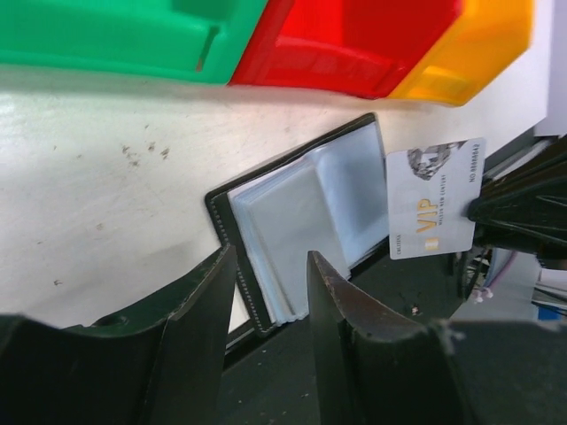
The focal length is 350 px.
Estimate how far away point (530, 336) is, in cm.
3.2
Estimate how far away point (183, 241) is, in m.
0.18
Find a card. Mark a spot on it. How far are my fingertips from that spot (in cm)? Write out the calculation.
Where the fingertips would meet: at (269, 256), depth: about 14.9 cm
Card: at (434, 181), depth: about 20.3 cm
Ahead = object depth - fingertip depth = 20.3 - 14.9 = 5.4 cm
Right of the fingertips: about 9.5 cm
Down from the fingertips: about -3.7 cm
Straight-line distance = sqrt(ahead^2 + right^2 + down^2) = sqrt(5.4^2 + 9.5^2 + (-3.7)^2) = 11.5 cm
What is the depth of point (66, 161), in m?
0.14
